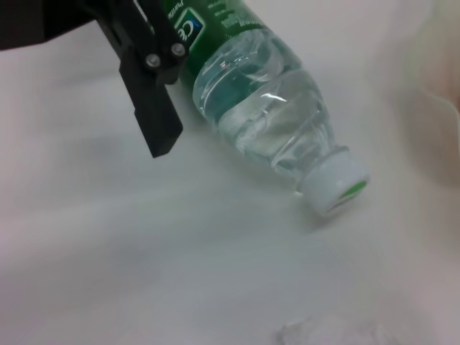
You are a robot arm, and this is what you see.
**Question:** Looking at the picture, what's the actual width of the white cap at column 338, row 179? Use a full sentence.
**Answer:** The physical width of the white cap at column 338, row 179 comes out to 3.0 centimeters.

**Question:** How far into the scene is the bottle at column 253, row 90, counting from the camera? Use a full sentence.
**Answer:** Seen from the camera, the bottle at column 253, row 90 lies at a depth of 21.5 centimeters.

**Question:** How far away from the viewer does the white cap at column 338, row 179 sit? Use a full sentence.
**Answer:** Looking through the camera, the white cap at column 338, row 179 is about 20.3 centimeters away.

